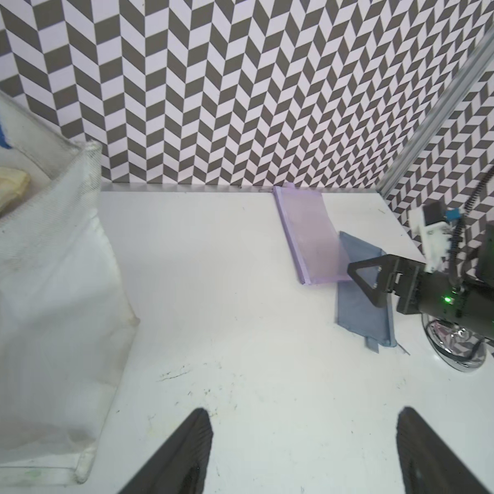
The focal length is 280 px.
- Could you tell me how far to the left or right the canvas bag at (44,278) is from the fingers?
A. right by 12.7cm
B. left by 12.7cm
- B
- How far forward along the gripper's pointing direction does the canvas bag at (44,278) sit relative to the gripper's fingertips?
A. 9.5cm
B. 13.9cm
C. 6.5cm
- C
